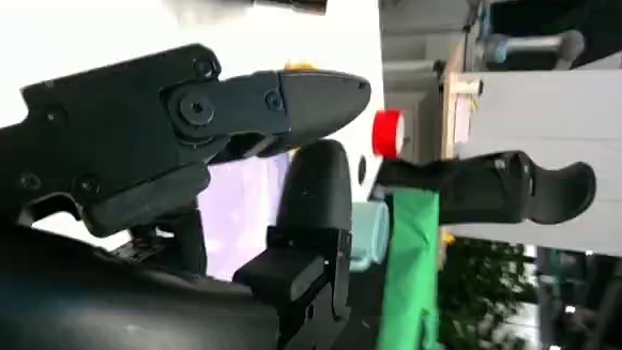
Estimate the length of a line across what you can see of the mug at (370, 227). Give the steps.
True size: about 8.4 cm
Opposite edges: (369, 266), (371, 201)
Apparent size = sqrt((371 - 369)^2 + (266 - 201)^2) = 65 px
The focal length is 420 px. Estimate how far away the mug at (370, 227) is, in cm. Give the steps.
Distance = focal length * true size / apparent size = 420 * 8.4 / 65 = 54.3 cm
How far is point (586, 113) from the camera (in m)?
1.773
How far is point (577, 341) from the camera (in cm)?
437.9
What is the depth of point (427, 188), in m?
1.440
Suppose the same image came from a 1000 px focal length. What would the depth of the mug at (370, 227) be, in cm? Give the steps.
Distance = focal length * true size / apparent size = 1000 * 8.4 / 65 = 129.2 cm
